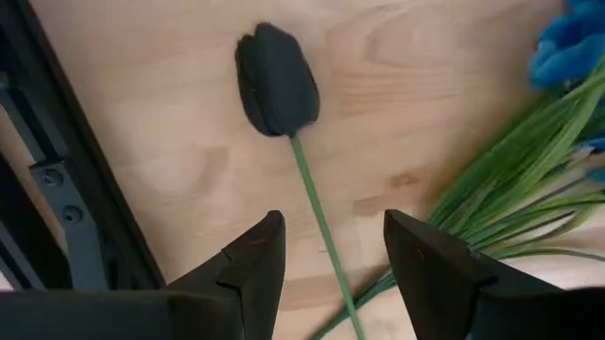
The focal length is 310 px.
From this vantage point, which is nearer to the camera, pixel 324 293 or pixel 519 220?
pixel 519 220

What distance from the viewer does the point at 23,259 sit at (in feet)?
0.555

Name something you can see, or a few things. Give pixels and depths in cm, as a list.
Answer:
- black tulip (275,79): 14.0 cm

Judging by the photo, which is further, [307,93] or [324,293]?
[324,293]

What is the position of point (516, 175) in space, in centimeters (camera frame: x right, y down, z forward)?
(10.3, 0.1, 14.7)

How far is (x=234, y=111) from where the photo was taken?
0.522ft

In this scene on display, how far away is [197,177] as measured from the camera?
17.4 centimetres

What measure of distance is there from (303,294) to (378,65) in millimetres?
152

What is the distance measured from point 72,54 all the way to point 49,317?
0.161 m

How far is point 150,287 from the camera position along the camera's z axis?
186 millimetres

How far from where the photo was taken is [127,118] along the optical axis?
16.1cm

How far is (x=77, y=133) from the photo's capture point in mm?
154

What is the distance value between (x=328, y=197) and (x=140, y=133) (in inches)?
4.30

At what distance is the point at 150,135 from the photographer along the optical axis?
164 mm

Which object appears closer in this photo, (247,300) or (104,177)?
(247,300)

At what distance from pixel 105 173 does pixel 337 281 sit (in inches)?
6.07

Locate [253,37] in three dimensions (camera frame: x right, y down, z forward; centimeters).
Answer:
(-2.3, -6.1, 13.7)

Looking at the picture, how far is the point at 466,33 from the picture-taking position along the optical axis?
0.143 m
